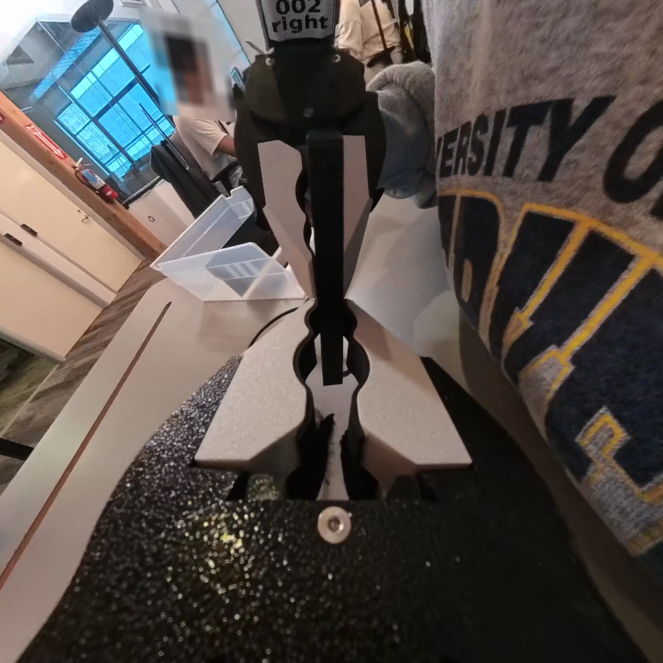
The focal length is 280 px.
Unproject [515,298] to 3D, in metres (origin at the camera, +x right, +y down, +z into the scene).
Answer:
(0.074, -0.013, 0.112)

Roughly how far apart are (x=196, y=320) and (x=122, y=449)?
223 millimetres

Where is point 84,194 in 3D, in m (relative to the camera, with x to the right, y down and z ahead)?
(-2.516, -1.391, 2.832)

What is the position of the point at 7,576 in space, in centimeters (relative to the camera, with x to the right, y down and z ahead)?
(-35.6, 27.0, 30.6)

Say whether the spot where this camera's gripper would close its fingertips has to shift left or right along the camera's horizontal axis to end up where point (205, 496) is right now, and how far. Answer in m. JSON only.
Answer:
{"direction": "left", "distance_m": 0.026}

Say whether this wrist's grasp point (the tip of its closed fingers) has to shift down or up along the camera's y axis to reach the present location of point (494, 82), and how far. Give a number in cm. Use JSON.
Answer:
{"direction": "up", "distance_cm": 7.5}

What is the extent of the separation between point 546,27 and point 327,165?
7.3cm

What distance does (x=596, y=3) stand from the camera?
2.69 inches

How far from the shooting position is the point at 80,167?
2.698 m

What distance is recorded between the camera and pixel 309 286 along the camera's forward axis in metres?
0.157

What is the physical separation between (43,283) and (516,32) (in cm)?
484.7

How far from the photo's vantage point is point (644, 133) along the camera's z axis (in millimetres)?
65

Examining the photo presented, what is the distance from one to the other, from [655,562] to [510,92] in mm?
163

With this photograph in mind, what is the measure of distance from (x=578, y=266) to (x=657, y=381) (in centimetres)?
3.7

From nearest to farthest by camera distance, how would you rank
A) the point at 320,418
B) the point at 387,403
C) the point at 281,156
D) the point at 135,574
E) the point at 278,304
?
1. the point at 135,574
2. the point at 387,403
3. the point at 281,156
4. the point at 320,418
5. the point at 278,304

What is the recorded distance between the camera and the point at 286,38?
0.165m

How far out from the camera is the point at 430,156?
0.809ft

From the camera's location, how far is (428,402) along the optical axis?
7.9cm

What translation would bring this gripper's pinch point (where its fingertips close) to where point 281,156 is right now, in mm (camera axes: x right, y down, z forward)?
(-29, -87, 11)

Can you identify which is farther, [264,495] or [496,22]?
[496,22]

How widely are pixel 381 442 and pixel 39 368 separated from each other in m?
5.092

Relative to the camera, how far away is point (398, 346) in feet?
0.329

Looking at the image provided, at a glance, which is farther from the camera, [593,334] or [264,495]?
[593,334]

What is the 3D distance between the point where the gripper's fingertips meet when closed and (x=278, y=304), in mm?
258

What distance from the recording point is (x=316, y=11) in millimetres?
151

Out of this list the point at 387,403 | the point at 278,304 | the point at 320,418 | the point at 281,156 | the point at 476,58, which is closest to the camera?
the point at 387,403

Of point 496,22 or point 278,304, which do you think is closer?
point 496,22
